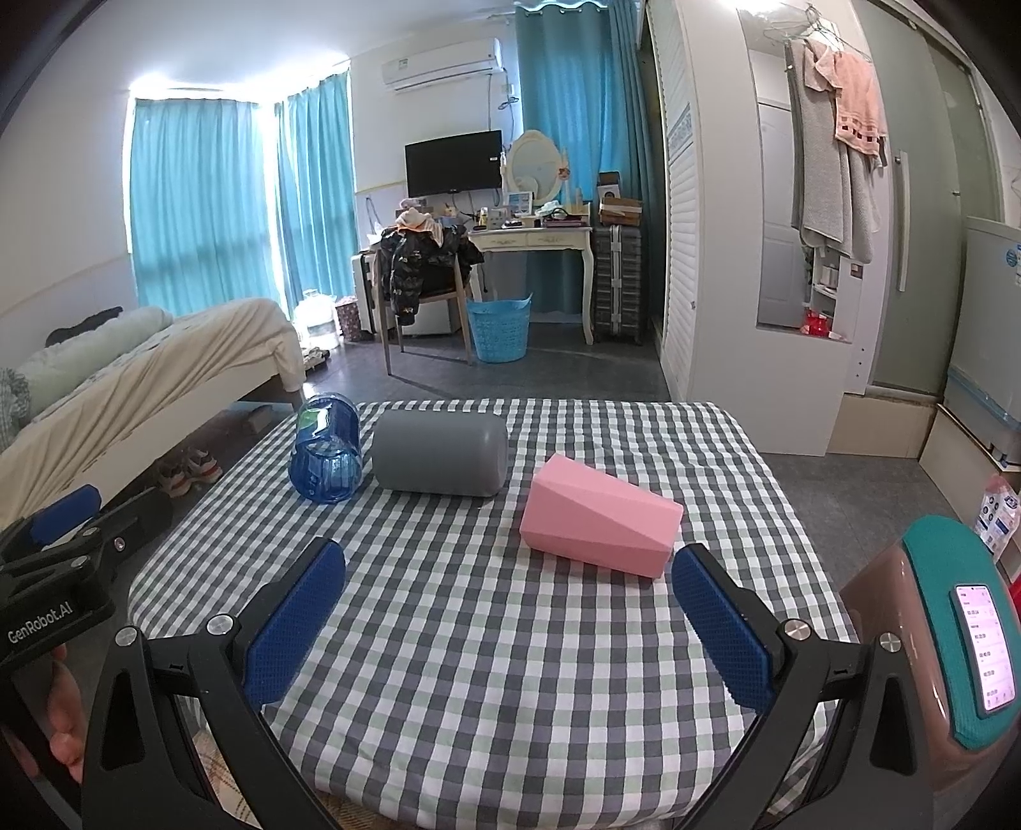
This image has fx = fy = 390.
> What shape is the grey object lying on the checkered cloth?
It is a cylinder lying on its side.
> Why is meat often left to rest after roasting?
Resting helps the meat keep its juices when it is cut.
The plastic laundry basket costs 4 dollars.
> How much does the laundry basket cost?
4 dollars
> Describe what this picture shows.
A gripper reaches over a table with a checkered cloth holding a few objects, in a lived-in room with a bed, a desk and a wardrobe area.
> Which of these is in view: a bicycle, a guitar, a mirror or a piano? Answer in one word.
Mirror
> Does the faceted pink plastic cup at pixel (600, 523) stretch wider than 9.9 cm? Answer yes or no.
No.
